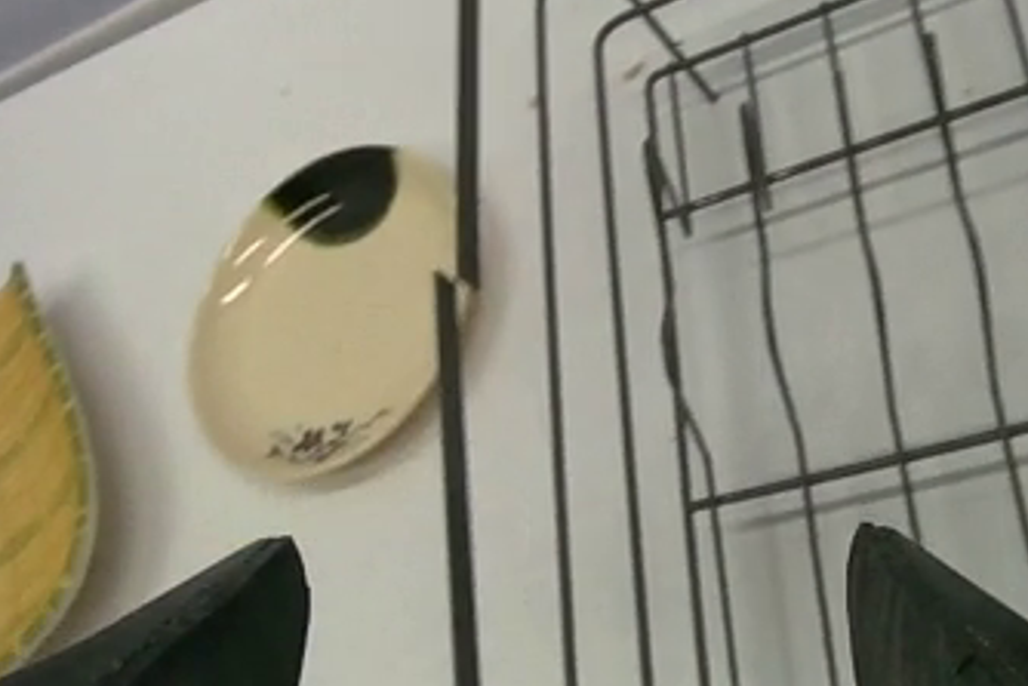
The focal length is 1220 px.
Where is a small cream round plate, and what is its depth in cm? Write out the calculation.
Location: (315, 321)
Opposite edges: (293, 480), (348, 149)
Span in the image = √((348 - 293)² + (480 - 149)²) = 336 px
True span ≈ 15.0 cm
Depth = focal length · true span / span in the image = 1220 · 15.0 / 336 = 54.5 cm
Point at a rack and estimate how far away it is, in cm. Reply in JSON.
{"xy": [875, 238], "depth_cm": 41.2}
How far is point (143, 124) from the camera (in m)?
0.65
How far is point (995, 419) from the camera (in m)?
0.37
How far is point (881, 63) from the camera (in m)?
0.44
